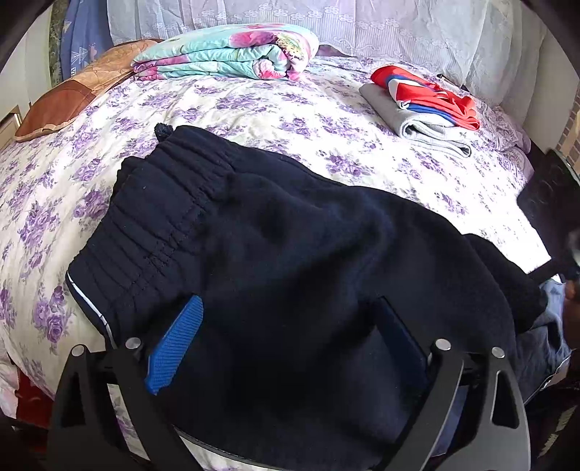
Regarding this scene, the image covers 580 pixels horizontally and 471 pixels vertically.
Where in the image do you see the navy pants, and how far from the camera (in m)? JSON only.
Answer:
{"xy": [290, 254], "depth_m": 0.121}

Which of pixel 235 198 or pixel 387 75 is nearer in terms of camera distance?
pixel 235 198

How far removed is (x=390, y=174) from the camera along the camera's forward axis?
0.776 feet

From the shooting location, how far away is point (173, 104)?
0.264 m

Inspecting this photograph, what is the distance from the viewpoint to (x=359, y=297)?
0.373ft

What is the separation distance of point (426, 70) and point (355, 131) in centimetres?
61.5

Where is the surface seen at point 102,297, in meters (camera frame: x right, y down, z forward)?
(-0.097, 0.031, 0.084)

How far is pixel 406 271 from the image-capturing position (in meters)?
0.127

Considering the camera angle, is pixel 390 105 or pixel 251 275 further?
pixel 390 105

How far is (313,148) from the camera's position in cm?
23.1

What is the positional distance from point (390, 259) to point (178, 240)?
0.126m

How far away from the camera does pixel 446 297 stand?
11.8 cm

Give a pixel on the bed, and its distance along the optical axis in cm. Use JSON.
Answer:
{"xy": [290, 120], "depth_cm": 25.8}

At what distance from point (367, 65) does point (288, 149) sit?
2.092ft

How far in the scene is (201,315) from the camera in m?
0.100

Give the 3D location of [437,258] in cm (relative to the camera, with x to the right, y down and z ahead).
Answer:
(10.5, 1.4, 13.2)

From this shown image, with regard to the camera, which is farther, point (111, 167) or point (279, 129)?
point (279, 129)

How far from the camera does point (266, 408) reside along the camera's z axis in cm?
7.9

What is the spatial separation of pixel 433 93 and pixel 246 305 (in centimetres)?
46.4
